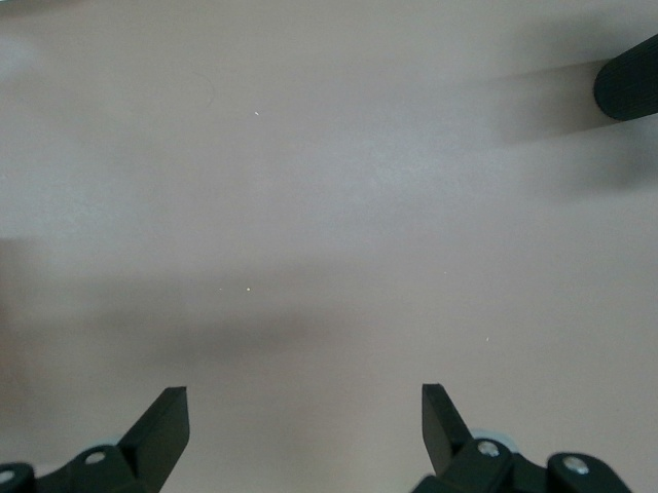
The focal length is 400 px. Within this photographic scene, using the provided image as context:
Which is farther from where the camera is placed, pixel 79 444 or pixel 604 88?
pixel 79 444

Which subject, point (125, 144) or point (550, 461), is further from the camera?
point (125, 144)

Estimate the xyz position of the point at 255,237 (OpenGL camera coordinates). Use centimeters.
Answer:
(-12.1, 1.7, -63.5)

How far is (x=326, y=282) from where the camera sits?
2.095 feet

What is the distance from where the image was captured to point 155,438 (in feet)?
0.401

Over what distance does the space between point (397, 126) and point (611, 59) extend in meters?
0.336

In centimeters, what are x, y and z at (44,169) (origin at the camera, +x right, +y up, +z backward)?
(-46.1, 12.6, -63.3)

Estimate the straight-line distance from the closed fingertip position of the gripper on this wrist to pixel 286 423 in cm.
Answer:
55.5

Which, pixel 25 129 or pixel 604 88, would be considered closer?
pixel 604 88

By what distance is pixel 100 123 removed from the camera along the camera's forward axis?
624 mm

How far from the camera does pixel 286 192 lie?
62.7cm

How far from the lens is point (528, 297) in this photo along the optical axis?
632 mm

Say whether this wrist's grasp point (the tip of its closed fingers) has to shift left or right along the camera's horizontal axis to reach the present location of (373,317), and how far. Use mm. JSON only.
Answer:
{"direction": "right", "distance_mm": 79}

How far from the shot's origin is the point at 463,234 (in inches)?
24.63

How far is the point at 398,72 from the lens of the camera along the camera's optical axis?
605 millimetres

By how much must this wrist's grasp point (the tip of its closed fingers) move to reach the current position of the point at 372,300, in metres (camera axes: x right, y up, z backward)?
(0.077, -0.024, -0.475)

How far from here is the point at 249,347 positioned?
65.2 centimetres

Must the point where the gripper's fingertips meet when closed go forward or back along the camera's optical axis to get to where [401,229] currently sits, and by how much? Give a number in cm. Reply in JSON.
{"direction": "forward", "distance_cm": 46.4}

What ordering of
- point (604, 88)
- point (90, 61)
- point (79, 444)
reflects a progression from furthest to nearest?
1. point (79, 444)
2. point (90, 61)
3. point (604, 88)

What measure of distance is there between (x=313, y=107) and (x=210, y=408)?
0.519 metres

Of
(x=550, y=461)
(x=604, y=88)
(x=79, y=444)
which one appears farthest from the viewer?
(x=79, y=444)

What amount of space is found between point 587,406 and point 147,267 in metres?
0.754

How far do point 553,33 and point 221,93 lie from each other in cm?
51.3

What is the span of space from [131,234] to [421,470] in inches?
24.38

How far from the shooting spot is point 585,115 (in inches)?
23.74

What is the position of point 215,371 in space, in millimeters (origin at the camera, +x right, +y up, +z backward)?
(-192, -204, -657)

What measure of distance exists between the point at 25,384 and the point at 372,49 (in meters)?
0.792
